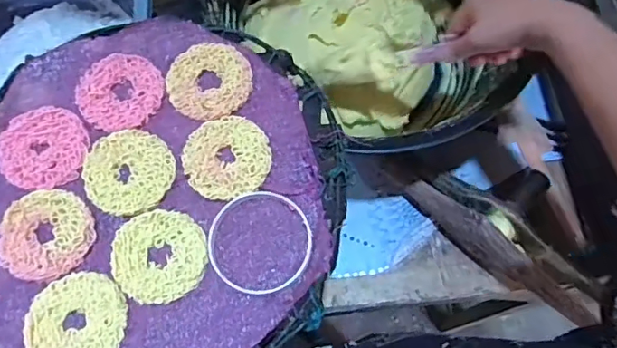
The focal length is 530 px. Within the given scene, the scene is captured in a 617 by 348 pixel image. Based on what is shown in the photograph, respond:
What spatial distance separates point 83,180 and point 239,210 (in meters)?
0.146

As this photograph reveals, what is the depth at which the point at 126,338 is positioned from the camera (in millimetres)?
430

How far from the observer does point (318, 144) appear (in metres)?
0.494

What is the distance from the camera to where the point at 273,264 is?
0.450 meters

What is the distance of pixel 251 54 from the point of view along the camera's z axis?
1.698ft

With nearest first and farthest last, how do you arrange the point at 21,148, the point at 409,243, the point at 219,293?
the point at 219,293
the point at 21,148
the point at 409,243

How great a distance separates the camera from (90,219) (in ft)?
1.527

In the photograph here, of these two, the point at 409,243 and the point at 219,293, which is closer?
the point at 219,293

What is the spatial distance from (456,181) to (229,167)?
316mm

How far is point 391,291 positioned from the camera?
64.7cm

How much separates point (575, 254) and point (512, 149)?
152mm

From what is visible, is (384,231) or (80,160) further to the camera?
(384,231)

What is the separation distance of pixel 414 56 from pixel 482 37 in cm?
8.9

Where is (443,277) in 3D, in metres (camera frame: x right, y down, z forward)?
(0.166, 0.127, 0.647)

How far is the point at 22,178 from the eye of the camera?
47.7cm

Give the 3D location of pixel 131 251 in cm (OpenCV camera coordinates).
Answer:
(-15.1, 6.6, 45.0)

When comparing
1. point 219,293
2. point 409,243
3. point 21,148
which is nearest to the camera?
point 219,293

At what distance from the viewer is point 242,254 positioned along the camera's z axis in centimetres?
45.3

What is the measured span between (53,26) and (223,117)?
1.075 ft

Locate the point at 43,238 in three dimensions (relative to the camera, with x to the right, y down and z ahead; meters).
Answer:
(-0.231, 0.056, 0.460)

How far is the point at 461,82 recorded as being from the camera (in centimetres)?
72.5

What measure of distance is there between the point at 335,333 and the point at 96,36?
98.9 centimetres
